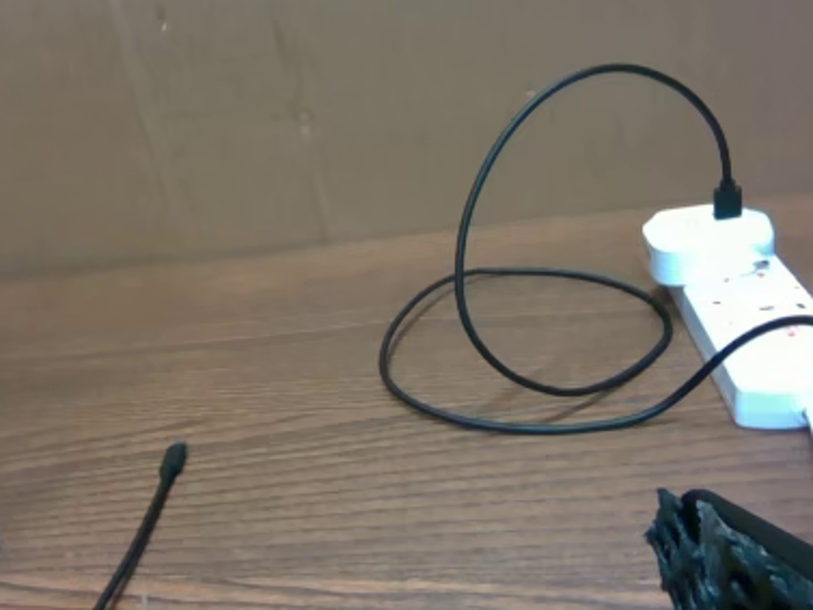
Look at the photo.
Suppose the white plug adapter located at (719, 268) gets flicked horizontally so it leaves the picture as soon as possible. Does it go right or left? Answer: right
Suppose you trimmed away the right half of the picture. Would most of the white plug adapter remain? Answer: no
